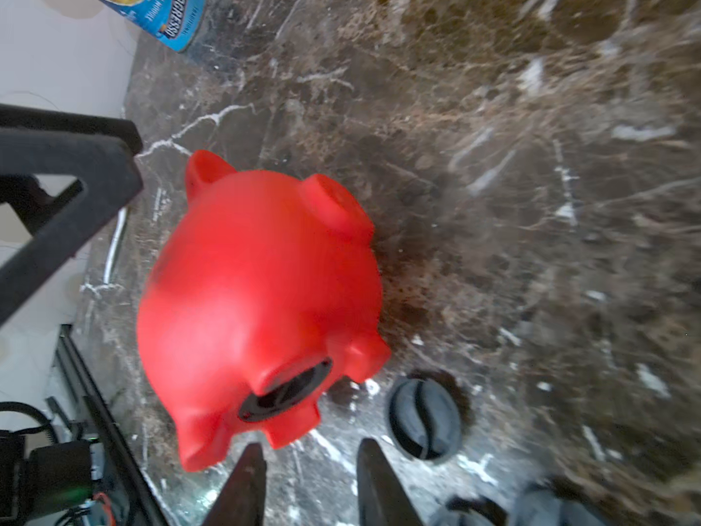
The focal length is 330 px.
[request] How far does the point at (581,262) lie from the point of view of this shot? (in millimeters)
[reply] 136 mm
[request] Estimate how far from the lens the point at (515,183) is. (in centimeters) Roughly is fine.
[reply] 15 cm
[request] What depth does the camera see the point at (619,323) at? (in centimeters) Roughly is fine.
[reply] 13 cm
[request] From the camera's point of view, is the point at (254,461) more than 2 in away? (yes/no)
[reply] yes
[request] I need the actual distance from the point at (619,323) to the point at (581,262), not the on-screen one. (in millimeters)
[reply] 23 mm
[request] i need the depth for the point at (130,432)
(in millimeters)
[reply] 328 mm
